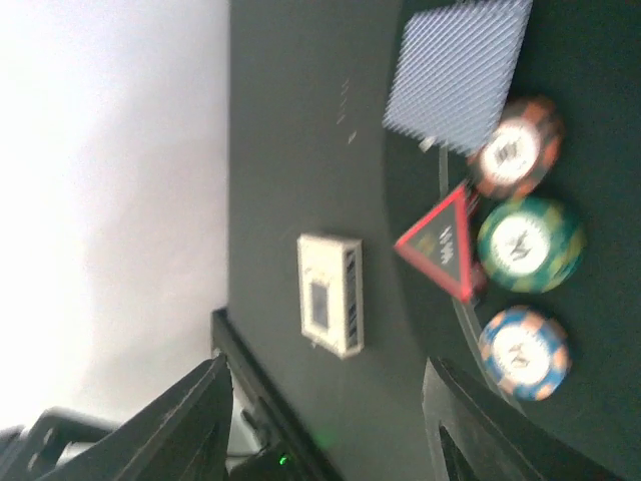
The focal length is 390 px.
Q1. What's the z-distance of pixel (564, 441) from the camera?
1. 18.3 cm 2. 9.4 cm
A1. 1

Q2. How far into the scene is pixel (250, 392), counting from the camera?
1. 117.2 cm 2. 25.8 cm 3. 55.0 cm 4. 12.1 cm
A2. 3

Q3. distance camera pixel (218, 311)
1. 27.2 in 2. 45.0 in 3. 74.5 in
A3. 1

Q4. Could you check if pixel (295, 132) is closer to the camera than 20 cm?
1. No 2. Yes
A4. 1

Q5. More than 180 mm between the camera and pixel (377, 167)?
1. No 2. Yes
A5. 2

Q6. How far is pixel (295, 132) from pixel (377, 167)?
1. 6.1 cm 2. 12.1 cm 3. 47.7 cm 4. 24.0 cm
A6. 2

